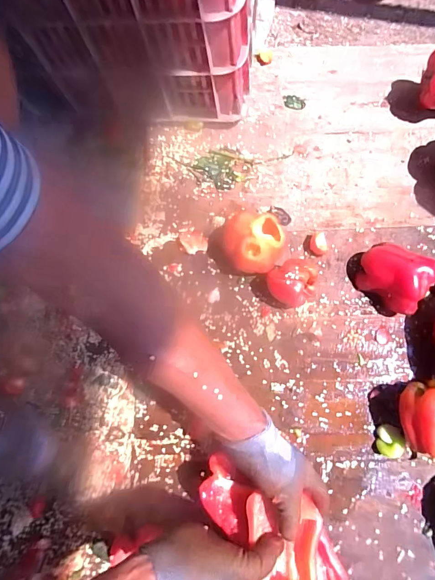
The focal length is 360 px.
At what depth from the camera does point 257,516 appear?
38.7 centimetres

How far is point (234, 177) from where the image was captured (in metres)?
0.60

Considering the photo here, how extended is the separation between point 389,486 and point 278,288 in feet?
0.99

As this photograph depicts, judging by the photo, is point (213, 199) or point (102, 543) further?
point (213, 199)

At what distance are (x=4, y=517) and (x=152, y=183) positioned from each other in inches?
20.77

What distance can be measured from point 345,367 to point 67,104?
0.61 m

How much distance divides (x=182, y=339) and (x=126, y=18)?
0.44m

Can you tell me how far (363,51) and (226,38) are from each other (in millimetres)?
352

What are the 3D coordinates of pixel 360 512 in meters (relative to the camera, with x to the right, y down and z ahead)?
(0.191, 0.288, 0.461)

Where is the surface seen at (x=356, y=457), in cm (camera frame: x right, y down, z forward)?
(19.3, 22.5, 47.7)

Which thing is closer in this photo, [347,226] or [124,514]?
[124,514]

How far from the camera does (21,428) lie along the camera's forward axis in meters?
0.55

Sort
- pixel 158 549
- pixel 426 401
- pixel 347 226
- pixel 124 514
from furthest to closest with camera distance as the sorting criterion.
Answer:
1. pixel 347 226
2. pixel 124 514
3. pixel 426 401
4. pixel 158 549

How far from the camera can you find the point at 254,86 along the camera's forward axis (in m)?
0.65

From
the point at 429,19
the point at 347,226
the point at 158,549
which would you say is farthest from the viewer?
the point at 429,19

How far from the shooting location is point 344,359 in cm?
50.9

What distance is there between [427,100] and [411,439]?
0.55 metres

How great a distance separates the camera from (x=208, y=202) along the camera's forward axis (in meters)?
0.60

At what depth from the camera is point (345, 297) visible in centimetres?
53.5

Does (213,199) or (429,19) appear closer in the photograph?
(213,199)

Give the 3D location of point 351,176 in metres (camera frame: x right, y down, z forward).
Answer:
(0.236, -0.197, 0.588)

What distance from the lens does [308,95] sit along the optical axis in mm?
634

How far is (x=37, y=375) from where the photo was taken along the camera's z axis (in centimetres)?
54.9
